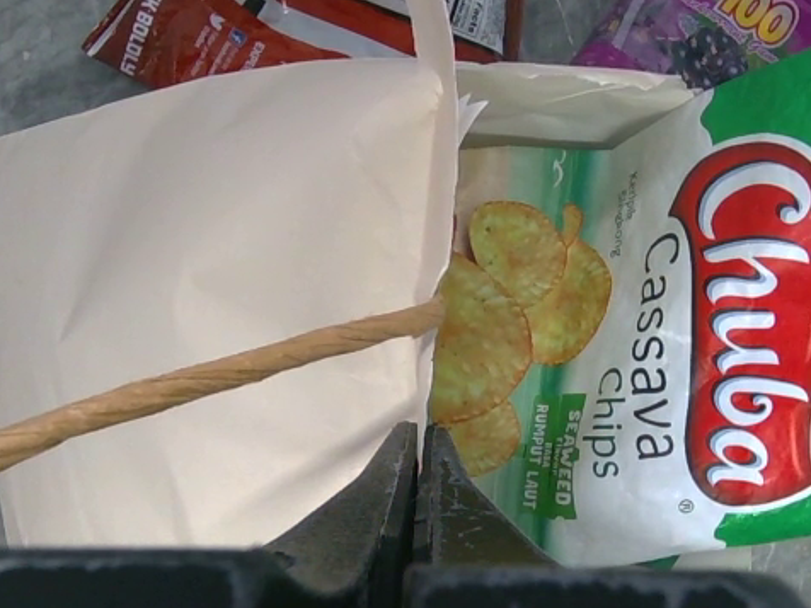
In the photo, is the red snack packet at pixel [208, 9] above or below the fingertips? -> above
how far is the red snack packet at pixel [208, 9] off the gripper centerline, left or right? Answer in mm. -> left: 137 mm
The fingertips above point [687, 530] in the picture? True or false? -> true
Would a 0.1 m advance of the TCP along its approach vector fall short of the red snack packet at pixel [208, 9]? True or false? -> true
